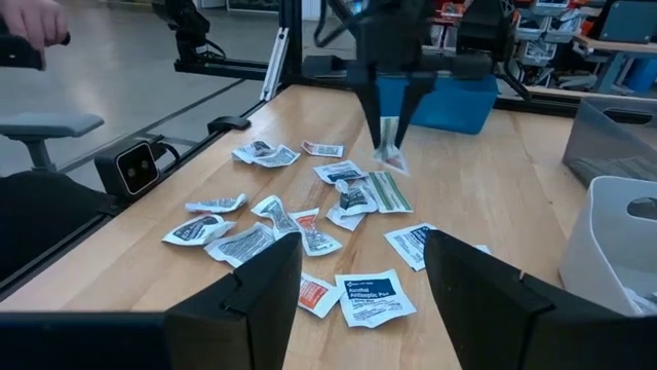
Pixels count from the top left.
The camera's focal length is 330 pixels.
the white bin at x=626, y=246 side-to-side offset from the jaws (meters): 0.230 right
jaw alignment to the red-printed white packet at x=320, y=294 (meters): 0.018 left and 0.106 down
forward gap from fingertips along the gripper's axis to the white bin (meters): 0.138
fingertip plane to the red-printed white packet at x=320, y=294 (meters): 0.107
up-down alignment to the white bin, tool frame (meters): 0.084 down
